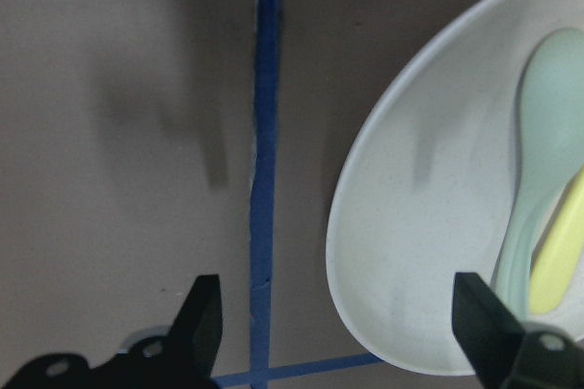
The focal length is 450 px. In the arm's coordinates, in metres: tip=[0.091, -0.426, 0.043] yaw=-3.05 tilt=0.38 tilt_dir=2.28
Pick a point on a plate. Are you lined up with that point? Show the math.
Plate: pixel (426, 188)
Where the gripper would land: (327, 266)
Offset right in the picture ≈ 0.054 m
Offset up in the picture ≈ 0.009 m
Picture right, in the arm's axes = (cos(yaw), sin(yaw)) = (cos(-3.05), sin(-3.05)) = (-0.996, -0.091)
Picture up, in the arm's axes = (-sin(yaw), cos(yaw)) = (0.091, -0.996)
Move = offset right × picture right + offset up × picture up = 0.054 × (-0.996, -0.091) + 0.009 × (0.091, -0.996) = (-0.053, -0.014) m
Target = tip + move = (0.091, -0.426) + (-0.053, -0.014) = (0.038, -0.440) m
Distance to move = √((-0.053)² + (-0.014)²) = 0.055 m
Lined up (within 0.02 m)? 0.055 ≥ 0.02, so no
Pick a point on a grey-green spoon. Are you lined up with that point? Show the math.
Grey-green spoon: pixel (561, 93)
Where the gripper would land: (327, 266)
Offset right in the picture ≈ 0.098 m
Offset up in the picture ≈ 0.053 m
Picture right, in the arm's axes = (cos(yaw), sin(yaw)) = (cos(-3.05), sin(-3.05)) = (-0.996, -0.091)
Picture up, in the arm's axes = (-sin(yaw), cos(yaw)) = (0.091, -0.996)
Move = offset right × picture right + offset up × picture up = 0.098 × (-0.996, -0.091) + 0.053 × (0.091, -0.996) = (-0.093, -0.062) m
Target = tip + move = (0.091, -0.426) + (-0.093, -0.062) = (-0.002, -0.488) m
Distance to move = √((-0.093)² + (-0.062)²) = 0.112 m
Lined up (within 0.02 m)? 0.112 ≥ 0.02, so no
